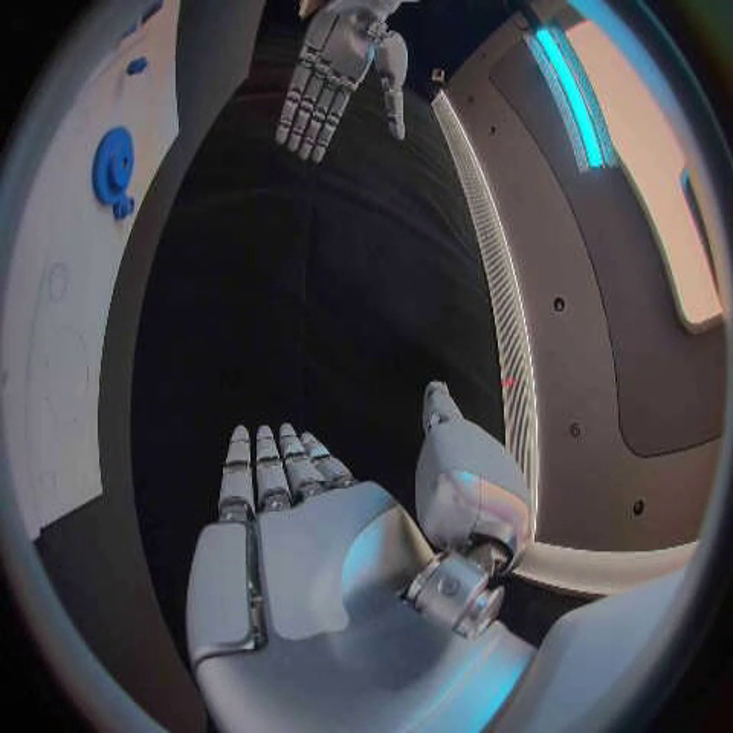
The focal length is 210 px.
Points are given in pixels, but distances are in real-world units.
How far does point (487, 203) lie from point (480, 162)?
1.442 feet

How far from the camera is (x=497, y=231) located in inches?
55.01

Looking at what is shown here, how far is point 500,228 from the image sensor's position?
136.9 centimetres

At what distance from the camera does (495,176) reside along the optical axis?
133.1 cm

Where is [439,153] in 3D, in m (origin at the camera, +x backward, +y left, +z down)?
(-1.522, -0.761, -1.672)

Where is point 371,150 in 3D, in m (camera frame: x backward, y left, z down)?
(-0.961, -0.060, -1.021)

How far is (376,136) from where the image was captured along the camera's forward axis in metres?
1.013

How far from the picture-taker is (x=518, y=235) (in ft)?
4.018

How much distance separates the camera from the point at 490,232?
145.5 centimetres

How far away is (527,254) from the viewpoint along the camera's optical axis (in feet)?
3.840

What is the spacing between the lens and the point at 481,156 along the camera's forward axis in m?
1.424

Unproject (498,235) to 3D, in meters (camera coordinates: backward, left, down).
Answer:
(-1.391, -1.170, -0.887)

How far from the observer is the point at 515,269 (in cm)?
128.7

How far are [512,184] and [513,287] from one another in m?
0.754

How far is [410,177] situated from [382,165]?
0.790 ft
